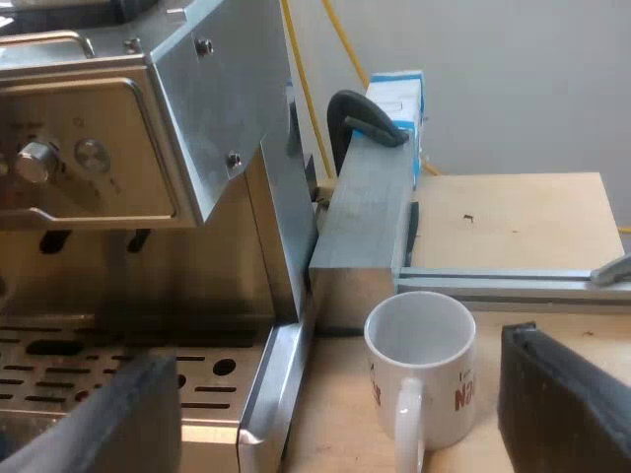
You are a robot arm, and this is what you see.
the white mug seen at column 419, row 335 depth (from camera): 48.3 cm
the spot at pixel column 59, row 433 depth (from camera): 8.0 cm
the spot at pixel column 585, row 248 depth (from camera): 63.6 cm
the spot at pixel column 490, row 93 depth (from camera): 113.0 cm
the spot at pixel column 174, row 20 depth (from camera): 32.9 cm
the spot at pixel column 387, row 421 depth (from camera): 45.3 cm
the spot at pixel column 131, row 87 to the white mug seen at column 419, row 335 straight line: 29.4 cm
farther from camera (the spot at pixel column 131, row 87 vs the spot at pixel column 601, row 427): the spot at pixel column 131, row 87
